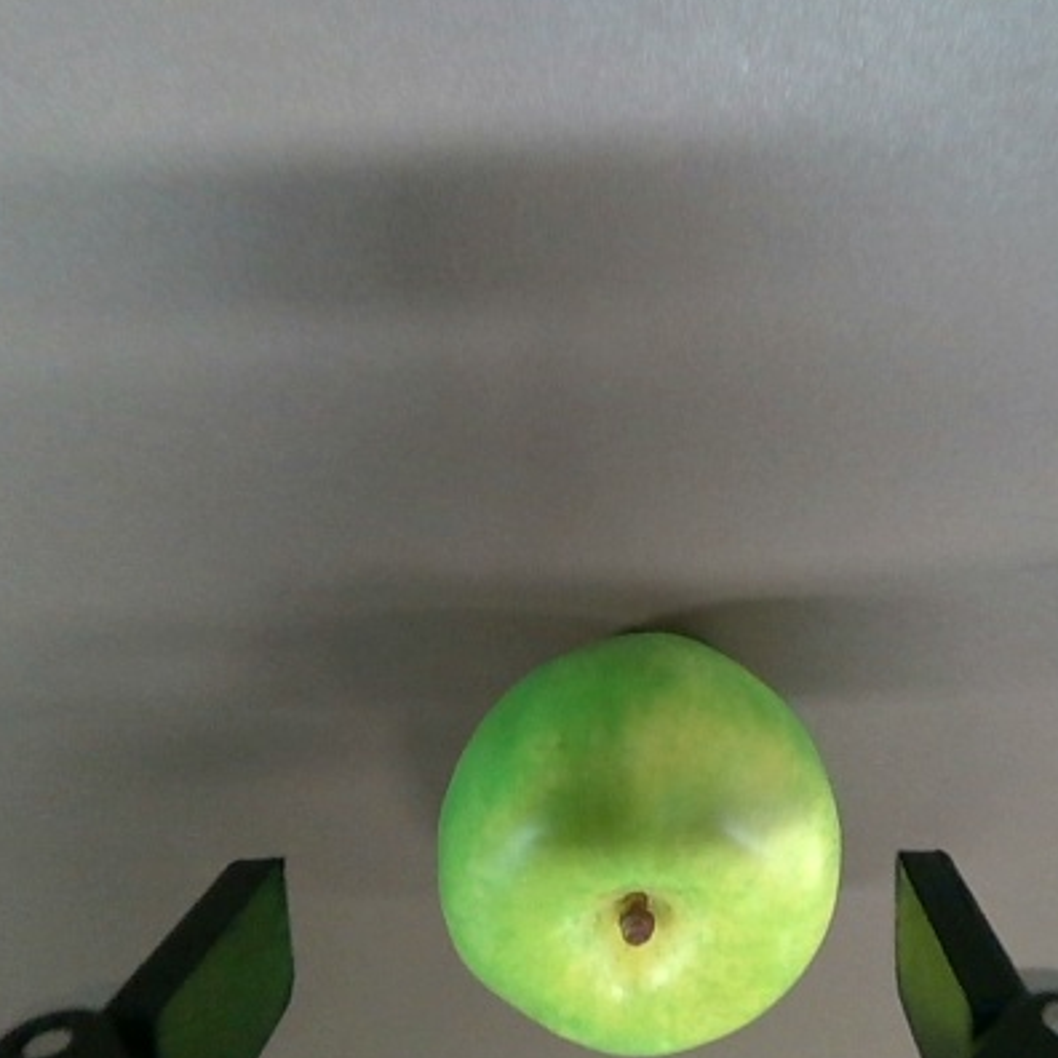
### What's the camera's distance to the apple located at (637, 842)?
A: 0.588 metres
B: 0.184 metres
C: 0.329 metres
B: 0.184 metres

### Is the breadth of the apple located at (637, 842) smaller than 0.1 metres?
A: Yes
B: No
A: Yes

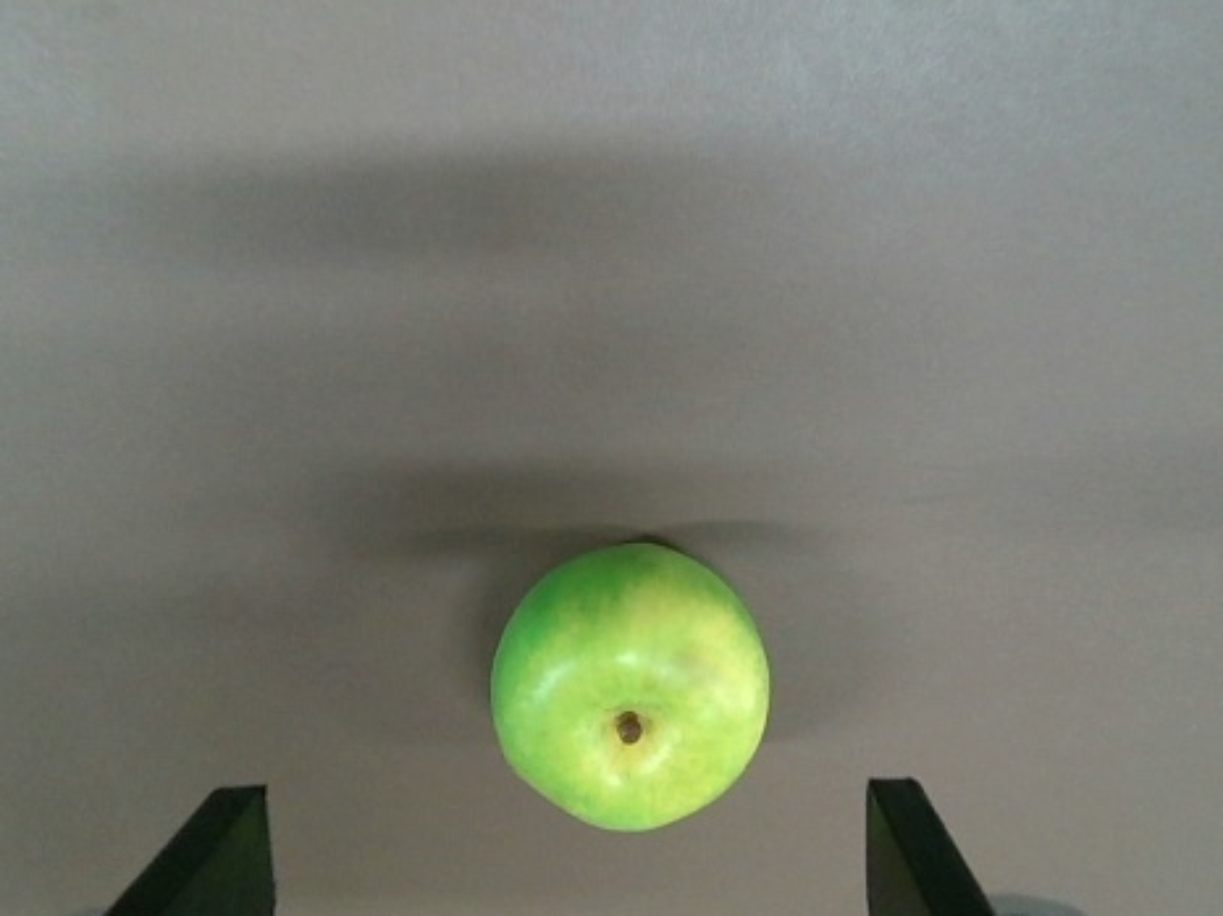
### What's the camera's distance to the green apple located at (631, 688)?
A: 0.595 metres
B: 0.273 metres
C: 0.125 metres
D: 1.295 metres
B: 0.273 metres

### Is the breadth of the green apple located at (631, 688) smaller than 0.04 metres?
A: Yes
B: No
B: No

